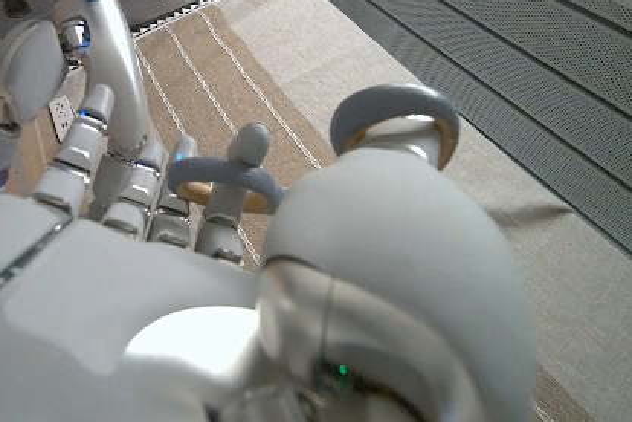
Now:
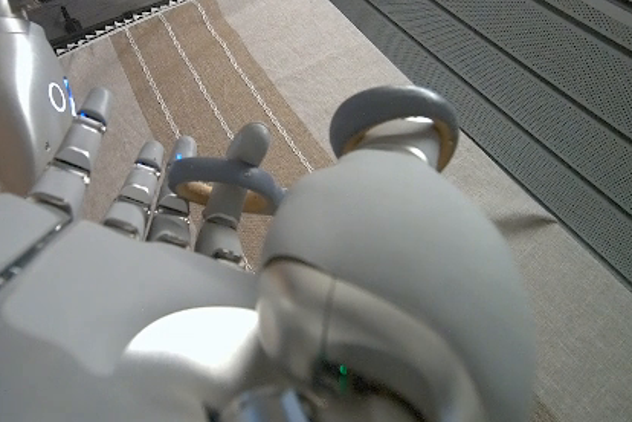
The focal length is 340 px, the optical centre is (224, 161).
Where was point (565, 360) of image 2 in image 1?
[589, 349]
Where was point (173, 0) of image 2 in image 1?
[178, 12]
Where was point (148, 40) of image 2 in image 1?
[156, 52]
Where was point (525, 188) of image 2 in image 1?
[539, 179]
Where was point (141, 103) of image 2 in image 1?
[151, 113]
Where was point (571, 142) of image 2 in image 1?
[584, 131]
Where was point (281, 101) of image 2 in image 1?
[289, 105]
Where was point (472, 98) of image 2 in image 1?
[480, 92]
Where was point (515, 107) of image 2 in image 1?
[524, 99]
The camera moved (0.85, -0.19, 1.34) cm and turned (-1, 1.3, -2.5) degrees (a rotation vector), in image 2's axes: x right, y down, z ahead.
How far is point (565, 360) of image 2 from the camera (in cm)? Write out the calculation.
Same point in image 1: (589, 349)
Lens distortion: small, but non-square pixels can throw off triangulation
Estimated depth: about 52.8 cm
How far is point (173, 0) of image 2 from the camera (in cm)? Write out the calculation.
Same point in image 1: (178, 12)
Lens distortion: small, but non-square pixels can throw off triangulation
Estimated depth: about 103.8 cm
